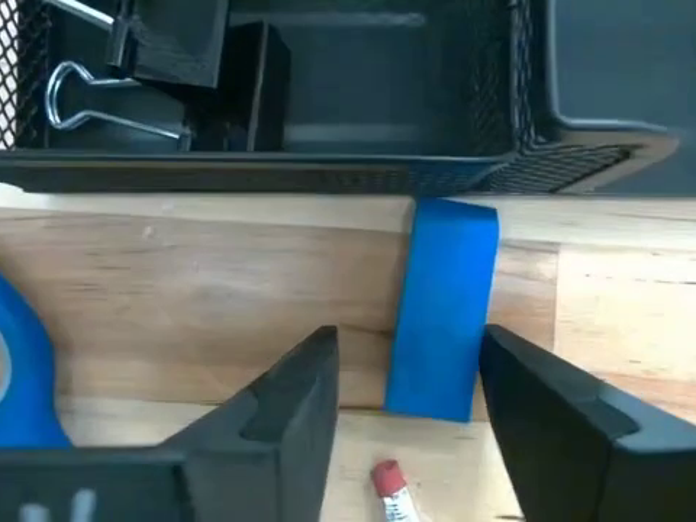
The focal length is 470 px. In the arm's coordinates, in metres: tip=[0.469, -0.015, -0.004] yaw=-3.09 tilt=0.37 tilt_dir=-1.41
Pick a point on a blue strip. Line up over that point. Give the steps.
Blue strip: pixel (442, 308)
Going straight down, the gripper lands at: (414, 342)
Gap right in the image ≈ 0.006 m
Gap up in the image ≈ 0.008 m
Image right, in the arm's axes = (cos(yaw), sin(yaw)) = (cos(-3.09), sin(-3.09)) = (-0.999, -0.052)
Image up, in the arm's axes = (-sin(yaw), cos(yaw)) = (0.052, -0.999)
Move = gap right × image right + gap up × image up = 0.006 × (-0.999, -0.052) + 0.008 × (0.052, -0.999) = (-0.006, -0.008) m
New position = tip + move = (0.469, -0.015) + (-0.006, -0.008) = (0.463, -0.023) m
Length of the move = √((-0.006)² + (-0.008)²) = 0.010 m
Lined up already (within 0.02 m)? 0.010 < 0.02, so yes
